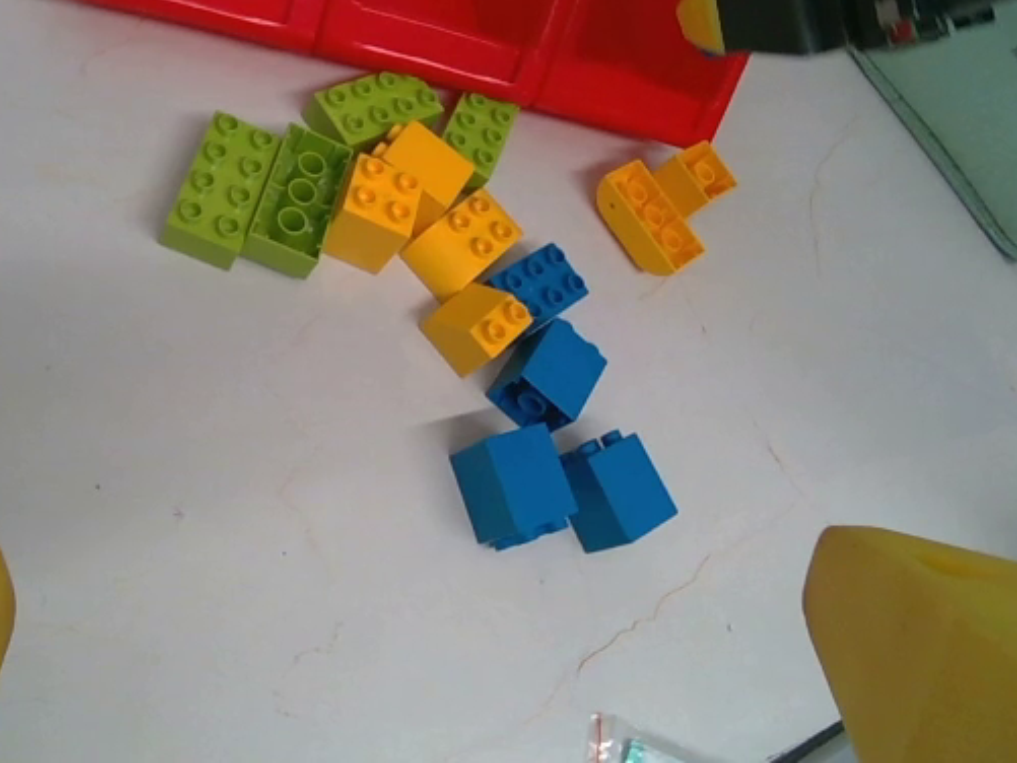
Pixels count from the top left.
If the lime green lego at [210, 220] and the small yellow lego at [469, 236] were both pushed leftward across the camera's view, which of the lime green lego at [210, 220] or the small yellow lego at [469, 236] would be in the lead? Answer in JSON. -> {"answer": "the lime green lego"}
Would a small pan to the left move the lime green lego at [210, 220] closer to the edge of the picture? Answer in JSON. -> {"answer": "no"}
